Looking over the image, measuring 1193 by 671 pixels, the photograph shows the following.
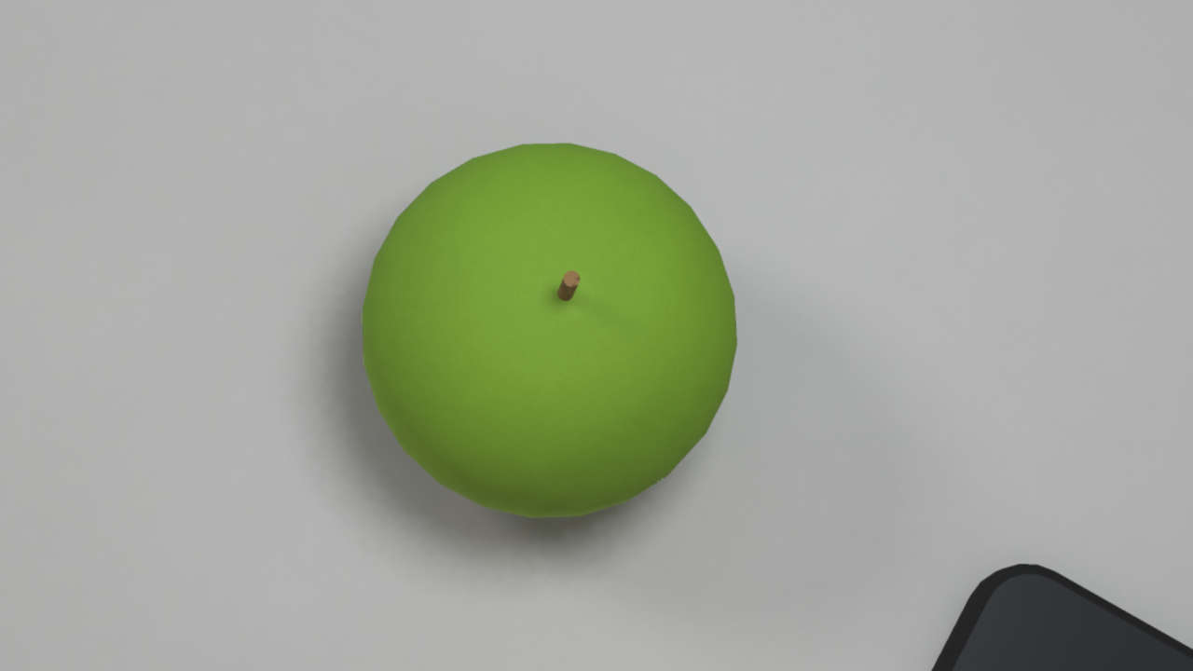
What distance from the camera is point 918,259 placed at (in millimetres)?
468

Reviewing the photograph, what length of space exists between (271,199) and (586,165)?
70 mm

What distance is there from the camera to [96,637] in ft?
1.44

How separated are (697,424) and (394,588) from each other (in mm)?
66

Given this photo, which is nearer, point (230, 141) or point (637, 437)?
point (637, 437)

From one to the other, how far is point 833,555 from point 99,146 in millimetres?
148

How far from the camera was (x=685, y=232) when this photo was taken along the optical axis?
1.361ft

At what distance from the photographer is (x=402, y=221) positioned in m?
0.42

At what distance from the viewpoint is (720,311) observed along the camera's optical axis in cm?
41.7

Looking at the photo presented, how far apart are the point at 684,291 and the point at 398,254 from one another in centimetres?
4.6

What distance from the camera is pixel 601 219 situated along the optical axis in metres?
0.41

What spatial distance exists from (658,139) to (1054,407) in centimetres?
8.6

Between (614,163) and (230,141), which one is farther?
(230,141)

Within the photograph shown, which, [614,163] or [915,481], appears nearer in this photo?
[614,163]

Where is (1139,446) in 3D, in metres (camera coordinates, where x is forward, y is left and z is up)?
(0.466, -0.097, -0.020)

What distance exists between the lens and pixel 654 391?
40.6 cm

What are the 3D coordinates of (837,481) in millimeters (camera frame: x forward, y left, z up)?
(459, -43, -26)

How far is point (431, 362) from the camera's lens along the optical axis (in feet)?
1.33

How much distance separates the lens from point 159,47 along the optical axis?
0.46 meters

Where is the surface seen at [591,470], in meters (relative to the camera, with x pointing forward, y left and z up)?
(0.409, 0.001, -0.021)
